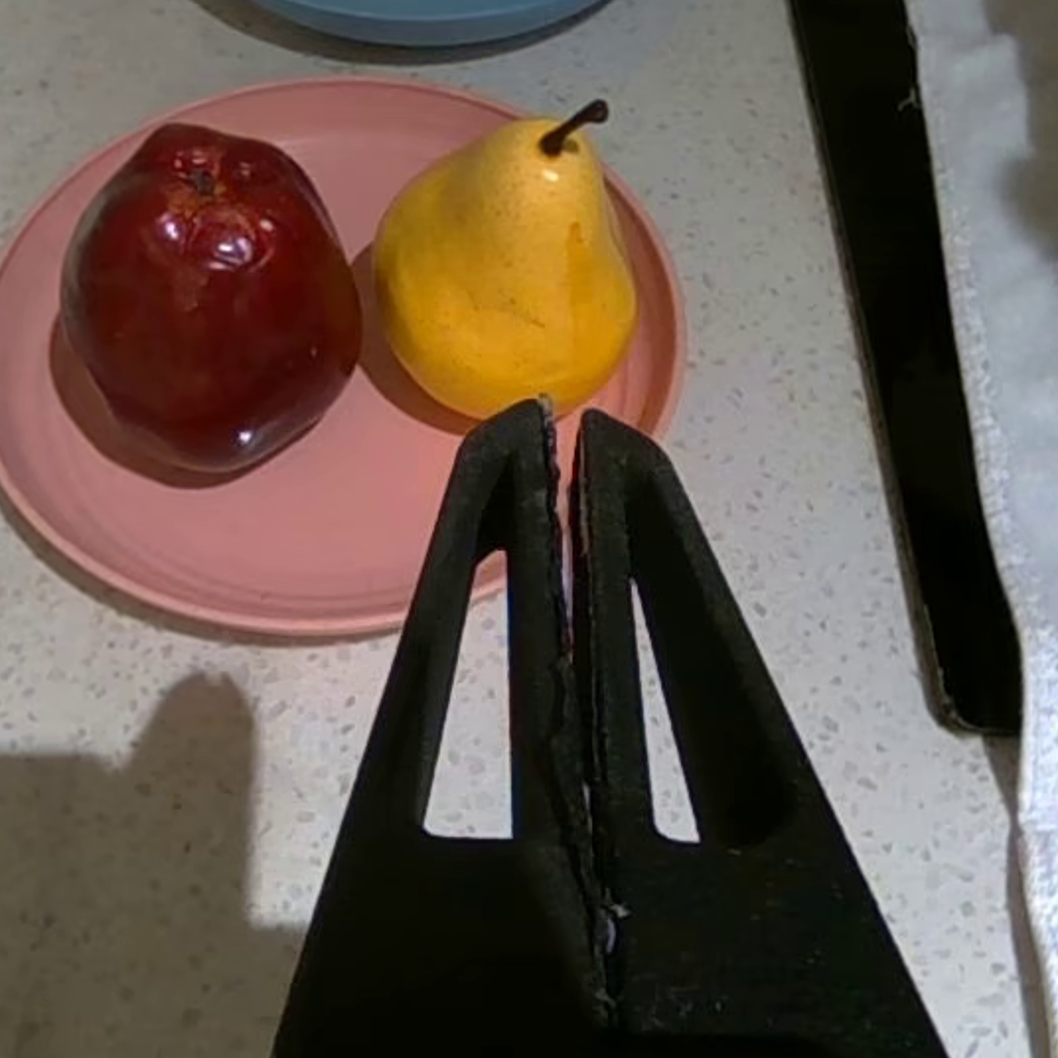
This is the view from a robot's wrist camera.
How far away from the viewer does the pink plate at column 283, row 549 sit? 34 centimetres, roughly.
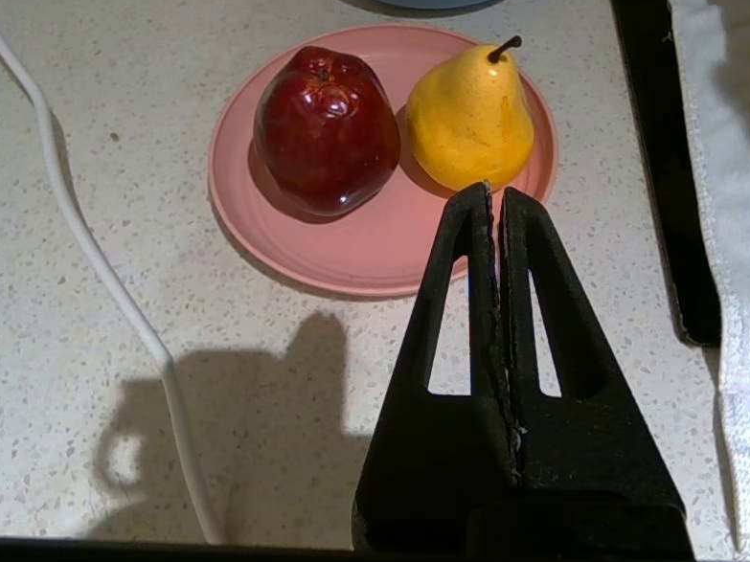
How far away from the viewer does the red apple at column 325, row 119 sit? 29 centimetres, roughly.
